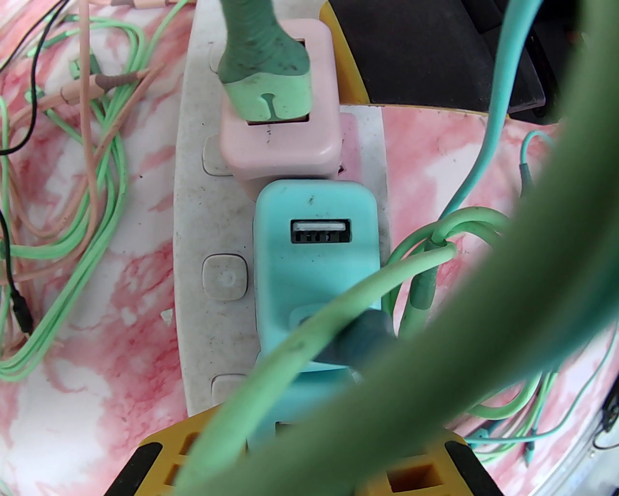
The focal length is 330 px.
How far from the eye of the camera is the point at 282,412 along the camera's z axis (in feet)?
0.20

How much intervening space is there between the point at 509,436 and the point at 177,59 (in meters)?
0.30

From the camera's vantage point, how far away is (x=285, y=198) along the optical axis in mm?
65

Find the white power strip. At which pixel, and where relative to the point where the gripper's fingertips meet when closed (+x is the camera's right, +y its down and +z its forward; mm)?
(213, 218), offset (-23, -56, 14)

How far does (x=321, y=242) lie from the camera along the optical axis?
0.06 meters

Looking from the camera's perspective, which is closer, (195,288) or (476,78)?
(476,78)

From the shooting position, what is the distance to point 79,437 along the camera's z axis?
12.2 centimetres

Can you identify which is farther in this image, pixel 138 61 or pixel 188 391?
pixel 138 61

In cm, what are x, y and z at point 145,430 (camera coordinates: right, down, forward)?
(-7.6, 8.9, 12.8)

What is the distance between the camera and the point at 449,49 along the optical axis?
0.06m

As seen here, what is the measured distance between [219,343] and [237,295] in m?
0.02

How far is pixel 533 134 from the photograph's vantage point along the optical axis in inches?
6.31

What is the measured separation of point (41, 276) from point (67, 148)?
0.215 ft

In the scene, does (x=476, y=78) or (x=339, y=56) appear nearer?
(x=476, y=78)

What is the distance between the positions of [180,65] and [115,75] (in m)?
0.04

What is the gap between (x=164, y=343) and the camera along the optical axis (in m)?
0.13

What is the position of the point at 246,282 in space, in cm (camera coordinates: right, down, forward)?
(-1.7, 1.1, 10.5)

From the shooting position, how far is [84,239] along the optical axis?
0.12 meters
